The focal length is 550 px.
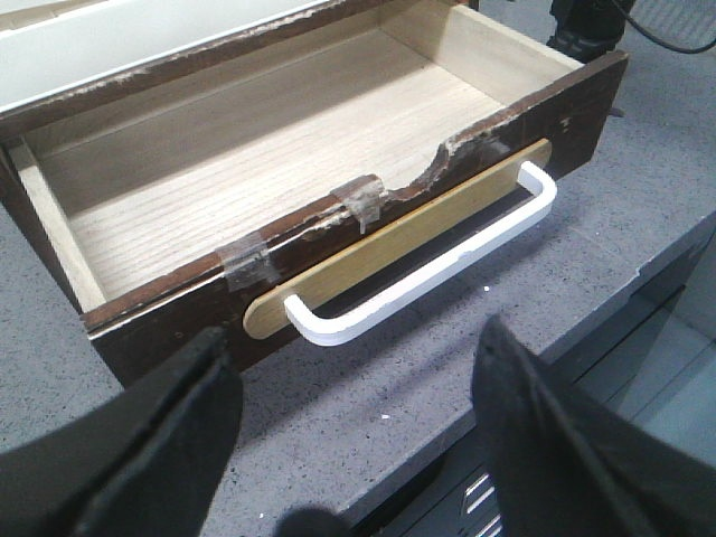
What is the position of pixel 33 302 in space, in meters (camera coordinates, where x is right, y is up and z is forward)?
(-0.272, -0.049, 0.462)

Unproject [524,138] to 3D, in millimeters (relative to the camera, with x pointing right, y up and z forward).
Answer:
(90, 58, 300)

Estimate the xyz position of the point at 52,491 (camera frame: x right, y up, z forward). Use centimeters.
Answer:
(-3.4, -2.8, 6.2)

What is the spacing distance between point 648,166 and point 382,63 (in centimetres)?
27.7

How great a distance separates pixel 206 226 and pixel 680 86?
55.5 centimetres

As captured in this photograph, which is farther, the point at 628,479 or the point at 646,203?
the point at 646,203

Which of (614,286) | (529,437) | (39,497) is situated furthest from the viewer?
(614,286)

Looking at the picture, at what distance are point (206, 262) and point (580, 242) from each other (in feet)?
1.15

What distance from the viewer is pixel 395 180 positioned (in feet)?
1.18

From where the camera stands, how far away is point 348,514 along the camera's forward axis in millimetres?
338

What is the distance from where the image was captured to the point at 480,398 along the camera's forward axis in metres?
0.11

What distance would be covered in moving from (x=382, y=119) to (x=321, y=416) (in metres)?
0.22

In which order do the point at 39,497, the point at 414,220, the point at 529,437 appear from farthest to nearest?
the point at 414,220, the point at 529,437, the point at 39,497

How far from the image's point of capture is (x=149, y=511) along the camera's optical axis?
0.08m

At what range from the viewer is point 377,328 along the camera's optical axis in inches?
16.55

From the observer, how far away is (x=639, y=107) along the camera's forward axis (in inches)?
23.41

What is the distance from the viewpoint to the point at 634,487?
6.5cm

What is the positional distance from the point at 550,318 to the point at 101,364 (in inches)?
13.37

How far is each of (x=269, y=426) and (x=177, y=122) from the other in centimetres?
23.0

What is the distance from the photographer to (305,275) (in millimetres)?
247

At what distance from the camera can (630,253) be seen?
1.487 feet

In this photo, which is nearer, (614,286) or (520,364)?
(520,364)

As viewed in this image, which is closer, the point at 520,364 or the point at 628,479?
the point at 628,479
